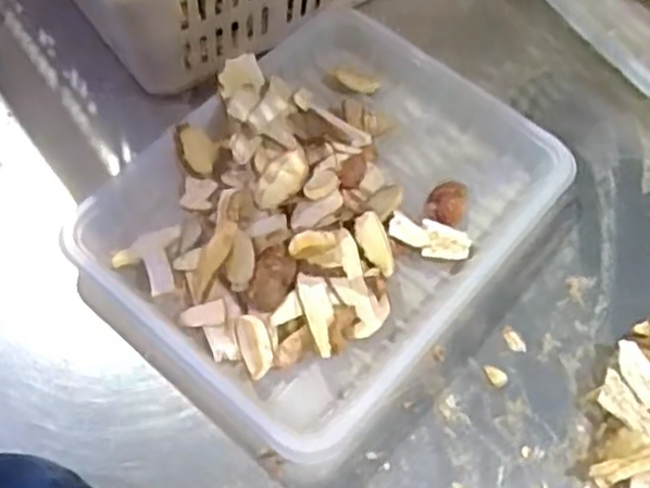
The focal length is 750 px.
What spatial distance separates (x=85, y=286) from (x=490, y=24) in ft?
1.17

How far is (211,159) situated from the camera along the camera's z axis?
472 mm

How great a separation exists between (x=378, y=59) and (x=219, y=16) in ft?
0.37

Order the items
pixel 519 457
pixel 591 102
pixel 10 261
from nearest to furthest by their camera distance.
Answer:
pixel 519 457 < pixel 10 261 < pixel 591 102

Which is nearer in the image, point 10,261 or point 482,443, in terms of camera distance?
point 482,443

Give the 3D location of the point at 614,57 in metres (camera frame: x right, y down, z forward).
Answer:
(0.209, -0.135, 0.543)

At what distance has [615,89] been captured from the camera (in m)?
0.53

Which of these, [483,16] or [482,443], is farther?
[483,16]

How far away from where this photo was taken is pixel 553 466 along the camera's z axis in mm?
403

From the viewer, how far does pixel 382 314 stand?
0.42 metres

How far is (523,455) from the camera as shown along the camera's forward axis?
40.4 centimetres

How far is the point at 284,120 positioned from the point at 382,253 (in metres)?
0.11

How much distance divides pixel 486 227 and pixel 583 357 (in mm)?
96

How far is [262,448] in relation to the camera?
396 millimetres

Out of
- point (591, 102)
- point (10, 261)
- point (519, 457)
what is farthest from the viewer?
point (591, 102)

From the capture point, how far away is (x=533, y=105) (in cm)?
53.2

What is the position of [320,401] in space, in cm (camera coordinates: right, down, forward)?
(-0.3, 8.5, 40.6)

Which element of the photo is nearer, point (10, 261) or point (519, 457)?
point (519, 457)

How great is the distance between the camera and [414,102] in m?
0.51

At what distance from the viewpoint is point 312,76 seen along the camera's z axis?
0.51 metres

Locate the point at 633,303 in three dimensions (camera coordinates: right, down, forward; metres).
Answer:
(0.185, 0.036, 0.452)

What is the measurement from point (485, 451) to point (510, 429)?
1.9cm

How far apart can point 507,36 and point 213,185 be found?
0.884 feet
